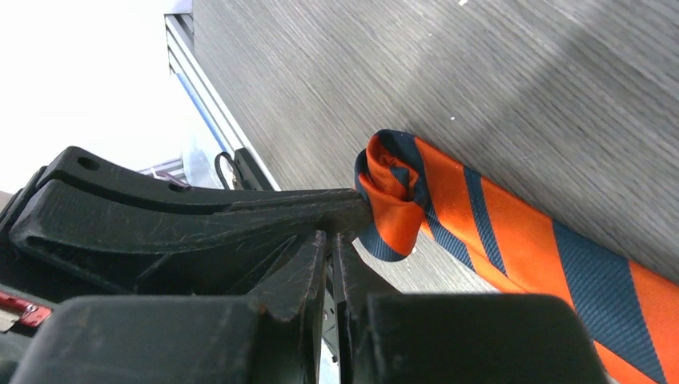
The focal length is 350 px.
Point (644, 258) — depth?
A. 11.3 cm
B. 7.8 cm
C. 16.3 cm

A

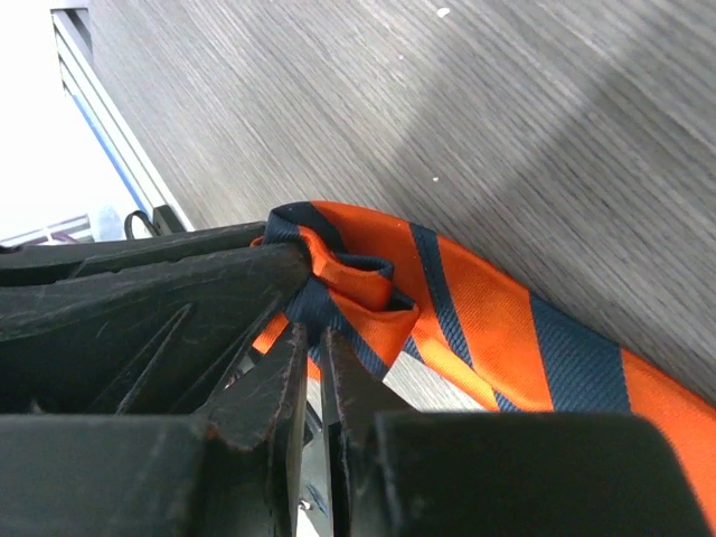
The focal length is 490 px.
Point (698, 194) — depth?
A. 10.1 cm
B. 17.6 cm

A

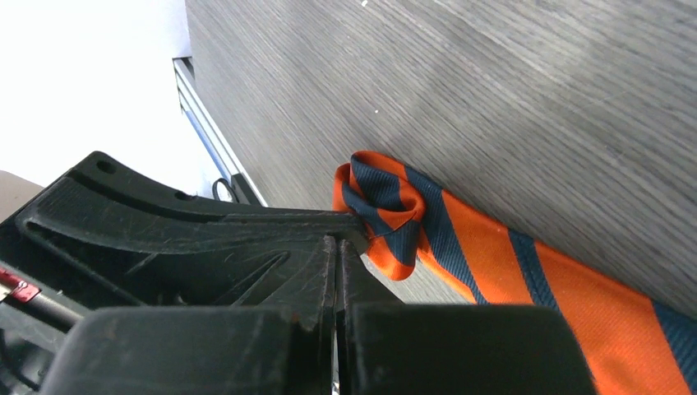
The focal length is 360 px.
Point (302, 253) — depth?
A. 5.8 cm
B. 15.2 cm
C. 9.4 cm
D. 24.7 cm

B

